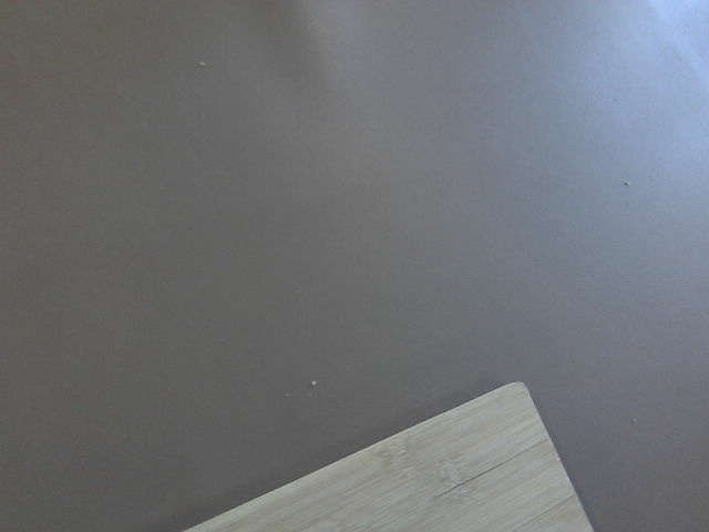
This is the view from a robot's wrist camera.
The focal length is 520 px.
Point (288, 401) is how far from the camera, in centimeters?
26.2
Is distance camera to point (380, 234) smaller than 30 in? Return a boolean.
True
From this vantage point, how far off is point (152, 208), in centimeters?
28.1
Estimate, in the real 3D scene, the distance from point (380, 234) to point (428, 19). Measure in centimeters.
19.0
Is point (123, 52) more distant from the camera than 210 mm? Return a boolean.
True
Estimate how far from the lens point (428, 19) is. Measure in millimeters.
389
